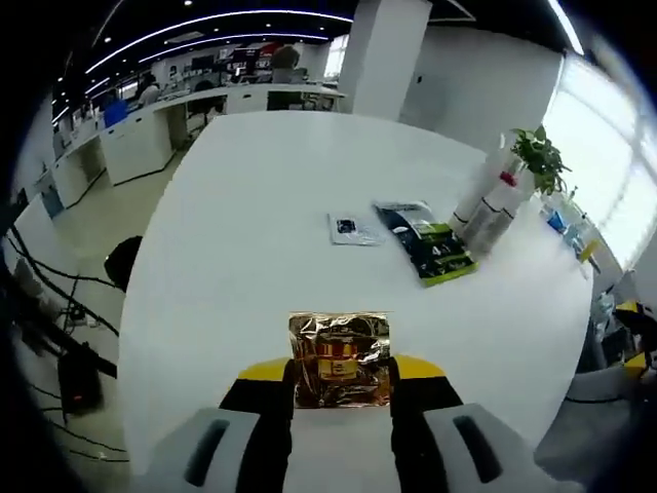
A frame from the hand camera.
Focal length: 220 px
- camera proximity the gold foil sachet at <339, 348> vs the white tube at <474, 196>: the gold foil sachet
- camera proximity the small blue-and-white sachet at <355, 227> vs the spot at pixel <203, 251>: the spot at pixel <203, 251>
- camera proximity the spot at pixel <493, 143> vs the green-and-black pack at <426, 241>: the green-and-black pack at <426, 241>
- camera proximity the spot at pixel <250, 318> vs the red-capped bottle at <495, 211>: the spot at pixel <250, 318>
